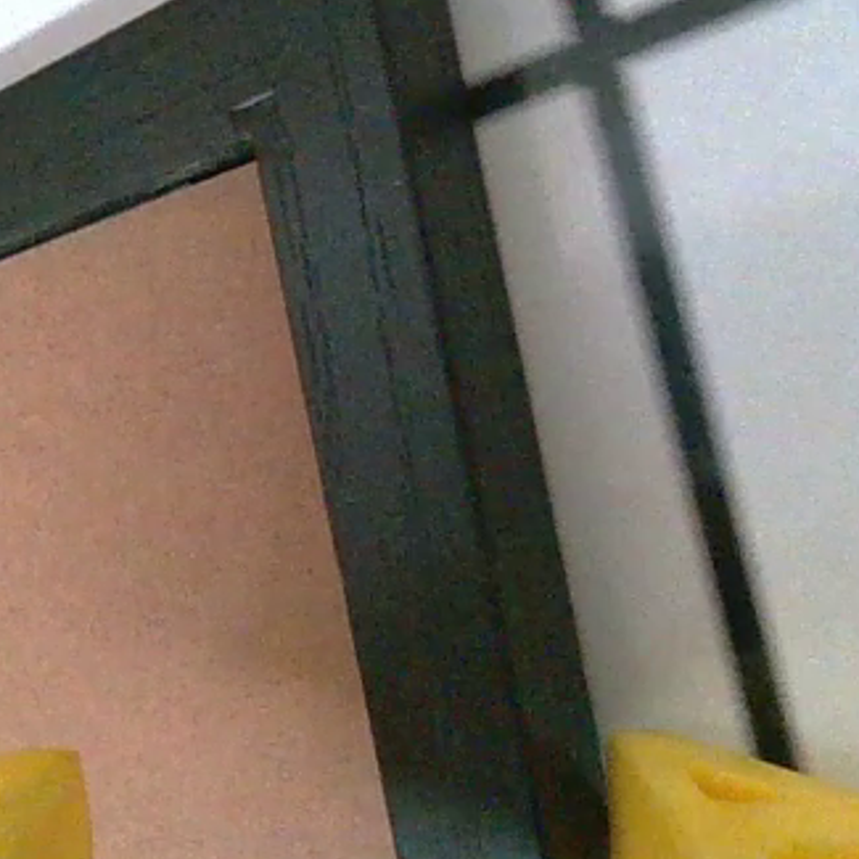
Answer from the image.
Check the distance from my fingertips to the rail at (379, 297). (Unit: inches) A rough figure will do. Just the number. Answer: 2
